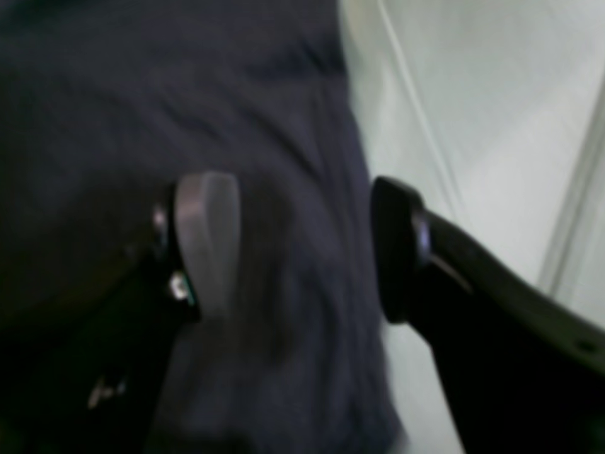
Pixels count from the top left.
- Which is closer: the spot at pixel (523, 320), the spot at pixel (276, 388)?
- the spot at pixel (523, 320)
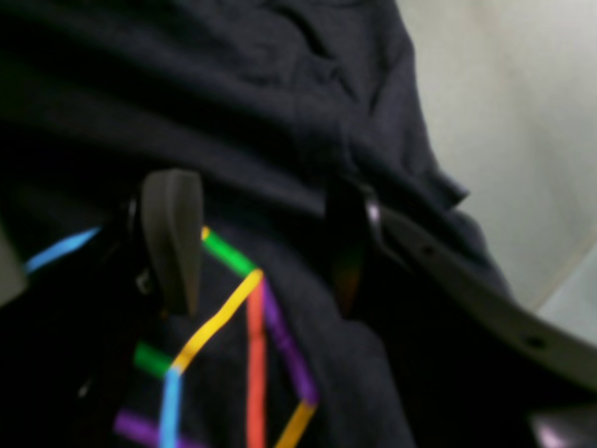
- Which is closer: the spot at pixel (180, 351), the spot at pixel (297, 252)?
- the spot at pixel (180, 351)
